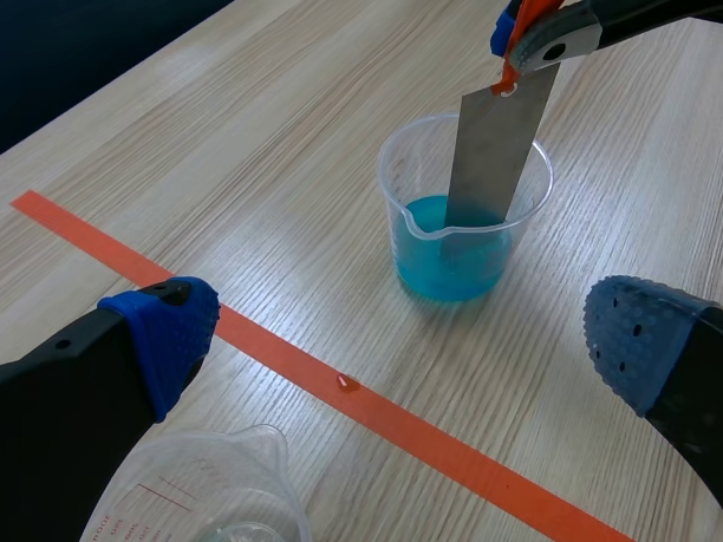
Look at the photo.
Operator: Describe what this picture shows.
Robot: On a light wood-grain table crossed by an orange-red strip, a gripper holds a flat metal piece in a clear cup of blue liquid, with another clear cup nearby and two blue-tipped black gripper fingers in the foreground.
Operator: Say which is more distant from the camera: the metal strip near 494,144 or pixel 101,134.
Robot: Pixel 101,134
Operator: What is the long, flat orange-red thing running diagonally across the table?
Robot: A strip of tape
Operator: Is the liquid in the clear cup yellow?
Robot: No, the liquid in the cup is blue.
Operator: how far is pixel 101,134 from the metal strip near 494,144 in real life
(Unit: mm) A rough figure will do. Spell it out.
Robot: Three hundred sixty-eight millimetres
